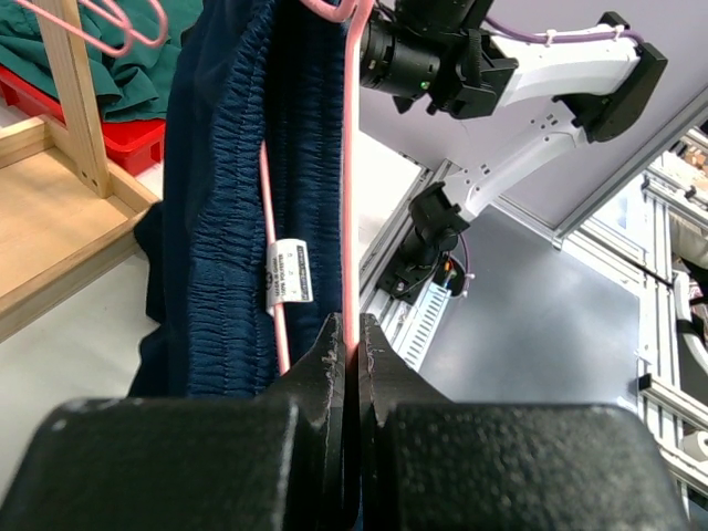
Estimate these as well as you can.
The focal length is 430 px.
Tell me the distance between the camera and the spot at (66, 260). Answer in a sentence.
By my estimate, the spot at (66, 260) is 51.0 centimeters from the camera.
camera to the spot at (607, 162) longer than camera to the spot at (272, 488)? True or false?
True.
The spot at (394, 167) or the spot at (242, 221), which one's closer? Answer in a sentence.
Of the spot at (242, 221) and the spot at (394, 167), the one in front from the camera's view is the spot at (242, 221).
